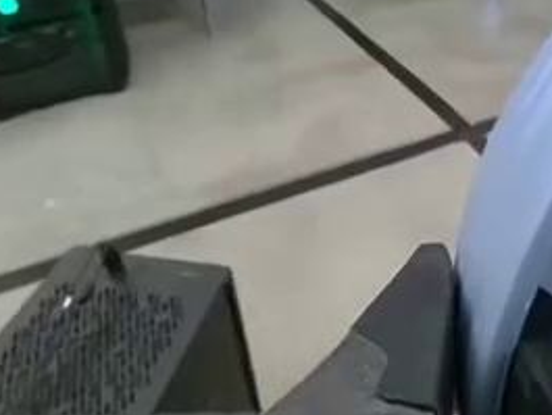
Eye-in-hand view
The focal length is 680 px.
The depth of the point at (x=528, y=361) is 0.07 m.
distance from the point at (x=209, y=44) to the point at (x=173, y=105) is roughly 0.40 m
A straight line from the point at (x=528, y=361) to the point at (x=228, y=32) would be 2.38 m long.
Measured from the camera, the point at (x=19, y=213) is 1.68 m away.
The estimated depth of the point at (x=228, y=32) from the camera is 2.36 m.
